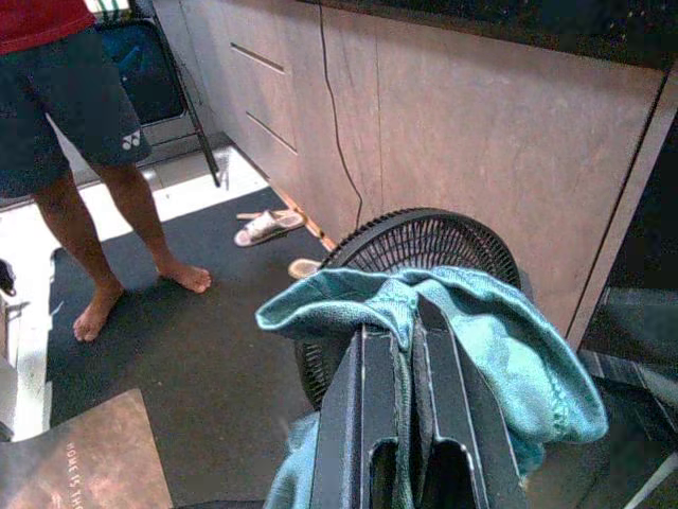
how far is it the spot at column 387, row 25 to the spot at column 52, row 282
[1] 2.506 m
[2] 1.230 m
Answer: [2] 1.230 m
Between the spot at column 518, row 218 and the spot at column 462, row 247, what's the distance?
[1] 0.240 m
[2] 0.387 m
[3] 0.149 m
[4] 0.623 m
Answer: [3] 0.149 m
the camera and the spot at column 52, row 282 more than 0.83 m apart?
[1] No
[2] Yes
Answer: [2] Yes
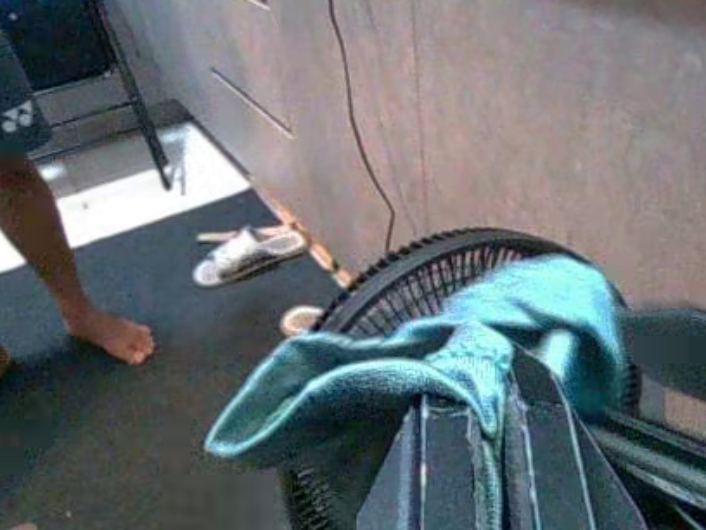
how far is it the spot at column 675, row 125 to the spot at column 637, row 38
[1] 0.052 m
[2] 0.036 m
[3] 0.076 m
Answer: [3] 0.076 m
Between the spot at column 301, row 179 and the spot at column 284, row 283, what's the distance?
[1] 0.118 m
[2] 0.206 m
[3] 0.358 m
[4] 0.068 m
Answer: [2] 0.206 m
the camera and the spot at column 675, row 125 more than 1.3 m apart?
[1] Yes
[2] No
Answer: [2] No
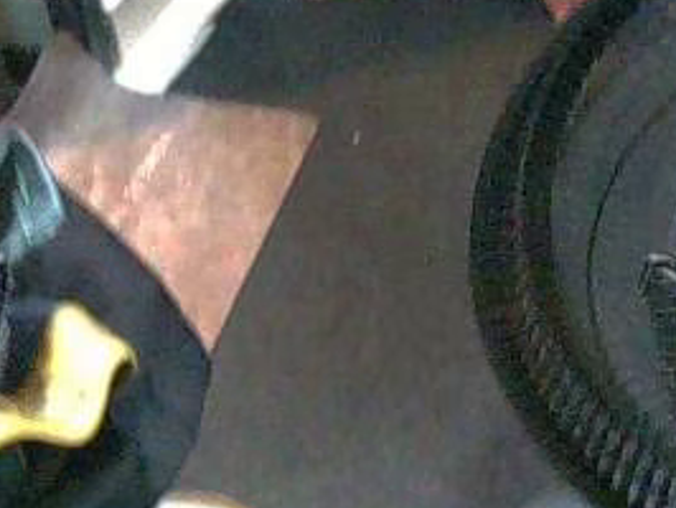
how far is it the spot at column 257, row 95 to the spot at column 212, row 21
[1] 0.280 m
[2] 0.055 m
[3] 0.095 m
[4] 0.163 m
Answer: [4] 0.163 m
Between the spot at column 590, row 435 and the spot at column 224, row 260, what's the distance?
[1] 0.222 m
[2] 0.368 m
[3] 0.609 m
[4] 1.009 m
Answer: [3] 0.609 m
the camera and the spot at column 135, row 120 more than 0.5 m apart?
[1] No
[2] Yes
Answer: [2] Yes
